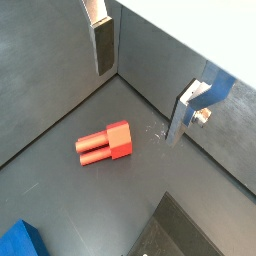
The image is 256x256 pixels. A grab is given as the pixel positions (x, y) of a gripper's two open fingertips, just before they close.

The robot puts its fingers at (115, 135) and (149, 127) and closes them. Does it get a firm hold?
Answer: No

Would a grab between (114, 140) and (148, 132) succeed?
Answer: No

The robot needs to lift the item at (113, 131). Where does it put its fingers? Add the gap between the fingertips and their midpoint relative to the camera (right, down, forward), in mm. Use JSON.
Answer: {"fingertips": [[101, 140], [135, 138]], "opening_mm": 66, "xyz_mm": [-13, 15, 307]}

